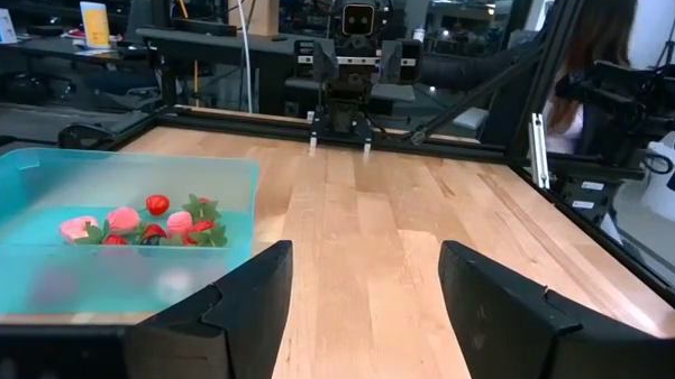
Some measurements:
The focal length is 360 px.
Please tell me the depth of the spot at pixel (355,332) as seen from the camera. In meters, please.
0.294 m
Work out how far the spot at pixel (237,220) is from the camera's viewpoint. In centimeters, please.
44.2 cm
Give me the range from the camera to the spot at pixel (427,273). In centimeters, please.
38.4 cm
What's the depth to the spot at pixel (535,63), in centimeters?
67.8 cm
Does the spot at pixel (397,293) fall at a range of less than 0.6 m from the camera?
Yes
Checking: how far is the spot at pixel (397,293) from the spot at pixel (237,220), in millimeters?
211 mm
